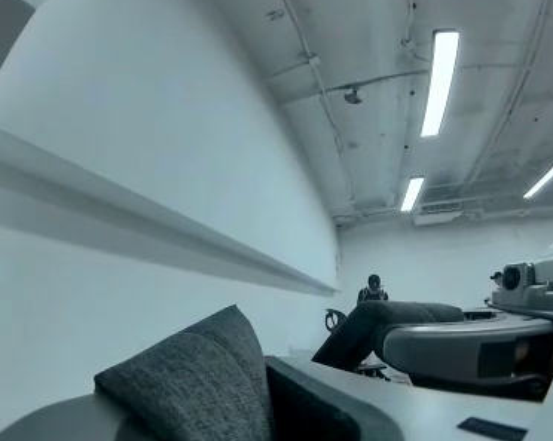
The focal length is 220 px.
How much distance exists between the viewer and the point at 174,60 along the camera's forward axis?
80.3cm

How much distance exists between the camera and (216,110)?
1063 mm

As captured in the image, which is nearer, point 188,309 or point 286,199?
point 188,309

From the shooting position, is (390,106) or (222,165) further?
(390,106)

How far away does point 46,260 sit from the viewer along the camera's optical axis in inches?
15.69

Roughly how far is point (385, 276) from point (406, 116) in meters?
3.52

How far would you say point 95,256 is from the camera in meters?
0.53

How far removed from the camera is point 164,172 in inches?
26.49

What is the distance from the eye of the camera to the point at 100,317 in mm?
503

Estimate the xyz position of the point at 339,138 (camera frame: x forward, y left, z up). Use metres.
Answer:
(2.869, -0.822, 1.063)

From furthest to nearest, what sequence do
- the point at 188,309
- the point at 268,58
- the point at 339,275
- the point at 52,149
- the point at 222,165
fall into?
the point at 339,275
the point at 268,58
the point at 222,165
the point at 188,309
the point at 52,149

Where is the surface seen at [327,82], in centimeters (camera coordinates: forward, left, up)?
(232.1, -58.0, 152.1)

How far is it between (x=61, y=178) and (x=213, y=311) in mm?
845

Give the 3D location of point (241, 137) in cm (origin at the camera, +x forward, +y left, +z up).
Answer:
(129.3, 19.8, 49.4)

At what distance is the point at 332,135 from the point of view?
2.85m

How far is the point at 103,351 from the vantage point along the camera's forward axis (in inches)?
18.95

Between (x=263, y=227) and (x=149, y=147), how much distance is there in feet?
2.81

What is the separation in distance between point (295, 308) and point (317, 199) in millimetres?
1864

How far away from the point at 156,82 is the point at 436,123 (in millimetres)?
2614

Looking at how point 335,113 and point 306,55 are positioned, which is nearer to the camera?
point 306,55

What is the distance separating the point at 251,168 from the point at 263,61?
119.9 centimetres

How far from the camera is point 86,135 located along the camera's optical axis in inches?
16.98

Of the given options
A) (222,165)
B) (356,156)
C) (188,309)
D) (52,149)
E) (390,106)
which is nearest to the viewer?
(52,149)
